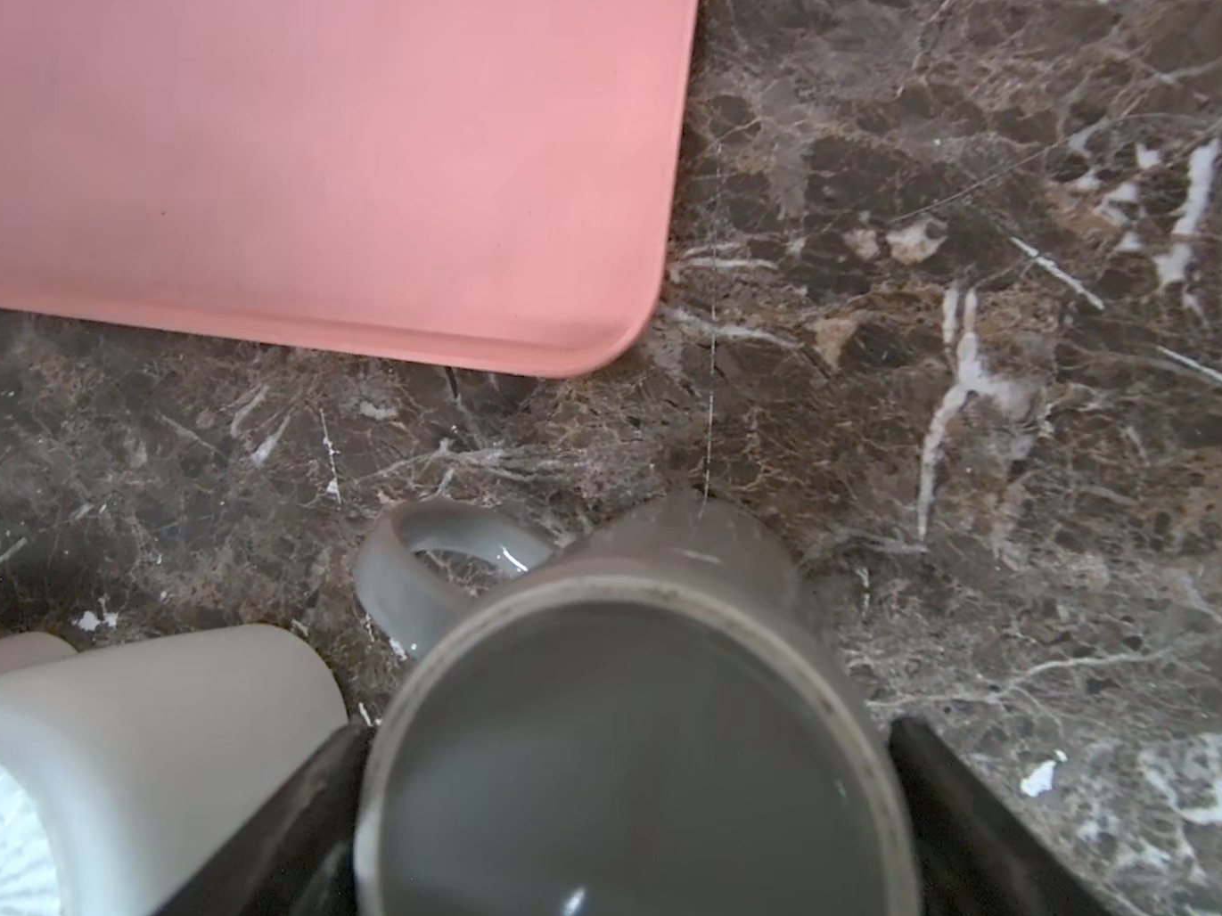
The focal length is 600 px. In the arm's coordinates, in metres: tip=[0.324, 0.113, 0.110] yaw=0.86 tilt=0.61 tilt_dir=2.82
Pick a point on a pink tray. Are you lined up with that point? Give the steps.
Pink tray: at (277, 113)
Where the gripper would land if lowered vertically: (624, 754)
Error right in the image: about -0.166 m
Error up in the image: about 0.175 m
Image right, in the arm's axes = (cos(yaw), sin(yaw)) = (cos(0.86), sin(0.86)) = (0.652, 0.758)
Image up, in the arm's axes = (-sin(yaw), cos(yaw)) = (-0.758, 0.652)
Move = error right * image right + error up * image up = -0.166 * (0.652, 0.758) + 0.175 * (-0.758, 0.652) = (-0.241, -0.012) m
Target = tip + move = (0.324, 0.113) + (-0.241, -0.012) = (0.083, 0.101) m
Length of the move = sqrt((-0.241)^2 + (-0.012)^2) = 0.241 m
Lined up (within 0.02 m)? 0.241 >= 0.02, so no
